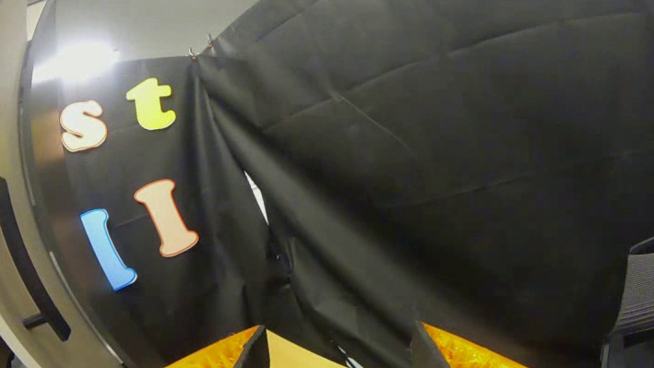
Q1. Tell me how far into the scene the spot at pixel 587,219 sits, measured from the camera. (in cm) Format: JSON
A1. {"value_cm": 42.1}

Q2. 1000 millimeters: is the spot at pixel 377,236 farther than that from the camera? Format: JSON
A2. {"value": false}

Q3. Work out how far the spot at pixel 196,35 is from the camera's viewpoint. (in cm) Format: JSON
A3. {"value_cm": 128.7}

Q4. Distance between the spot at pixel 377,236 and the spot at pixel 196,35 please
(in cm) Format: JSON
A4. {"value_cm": 145.7}

